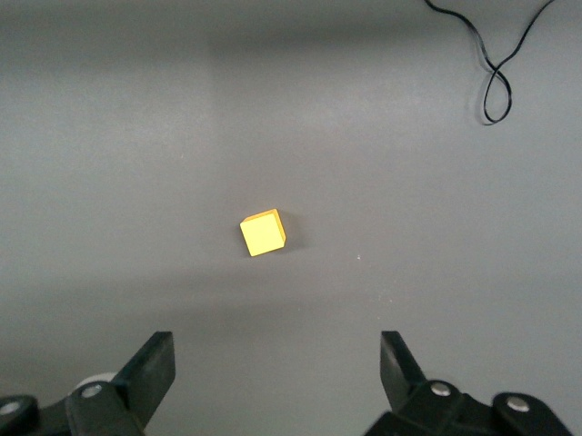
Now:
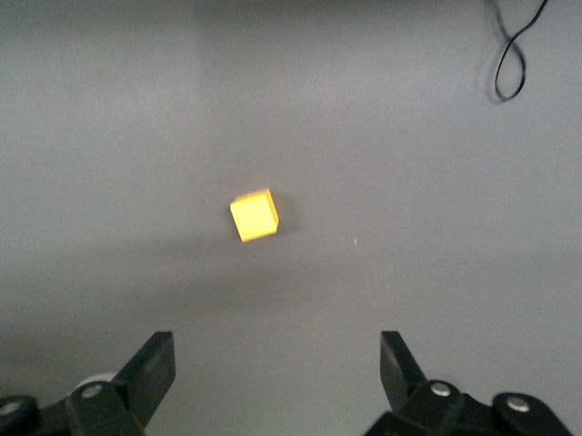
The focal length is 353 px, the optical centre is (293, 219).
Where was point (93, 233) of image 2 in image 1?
[111, 252]
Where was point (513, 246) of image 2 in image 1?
[510, 259]
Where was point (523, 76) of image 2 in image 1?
[509, 101]
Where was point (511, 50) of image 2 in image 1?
[496, 78]
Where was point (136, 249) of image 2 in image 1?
[151, 267]
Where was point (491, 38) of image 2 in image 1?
[478, 67]
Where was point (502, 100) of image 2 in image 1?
[491, 122]
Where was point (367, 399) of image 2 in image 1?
[375, 413]
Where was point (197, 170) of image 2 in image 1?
[209, 191]
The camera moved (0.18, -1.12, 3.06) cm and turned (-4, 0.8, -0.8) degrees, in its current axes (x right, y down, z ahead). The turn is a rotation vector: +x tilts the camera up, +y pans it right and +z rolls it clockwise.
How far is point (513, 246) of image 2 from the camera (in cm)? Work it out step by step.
In image 1: (510, 259)
Lens distortion: small
Corrected for the turn = (510, 259) rotated by (4, -0.8, 0.8) degrees = (502, 237)
Parallax in x = 502 − 513 = -11 px
Pixels from centre = 502 − 293 = 209 px
Depth = (focal length × move right − pixels from centre × move ahead) ÷ parallax = (353 × 0.18 − 209 × 3.06) ÷ (-11) = (63.54 − 639.54) ÷ (-11) = -576 ÷ (-11) = 52.4 cm
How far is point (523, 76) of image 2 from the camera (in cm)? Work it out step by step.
In image 1: (509, 101)
Lens distortion: small
Corrected for the turn = (509, 101) rotated by (4, -0.8, 0.8) degrees = (510, 77)
Parallax in x = 510 − 523 = -13 px
Pixels from centre = 510 − 293 = 217 px
Depth = (focal length × move right − pixels from centre × move ahead) ÷ parallax = (353 × 0.18 − 217 × 3.06) ÷ (-13) = (63.54 − 664.02) ÷ (-13) = -600.48 ÷ (-13) = 46.2 cm
